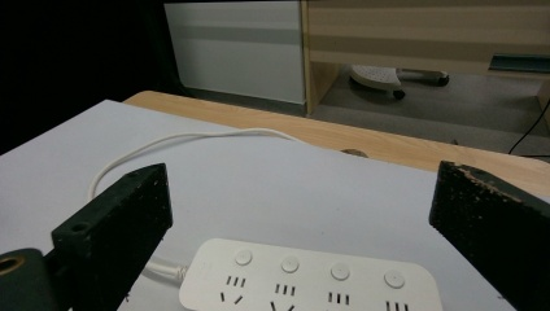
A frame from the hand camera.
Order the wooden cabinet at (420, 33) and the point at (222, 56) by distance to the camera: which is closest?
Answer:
The wooden cabinet at (420, 33) is nearer.
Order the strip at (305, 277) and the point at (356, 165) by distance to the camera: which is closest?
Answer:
The strip at (305, 277) is nearer.
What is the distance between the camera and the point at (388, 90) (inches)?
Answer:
Looks like 64.5 inches.
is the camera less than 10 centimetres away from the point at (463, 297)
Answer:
no
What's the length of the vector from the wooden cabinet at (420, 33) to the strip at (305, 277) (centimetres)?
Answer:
Estimated: 131.8 centimetres.
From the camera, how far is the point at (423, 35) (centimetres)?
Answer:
The point at (423, 35) sits about 121.7 centimetres away.
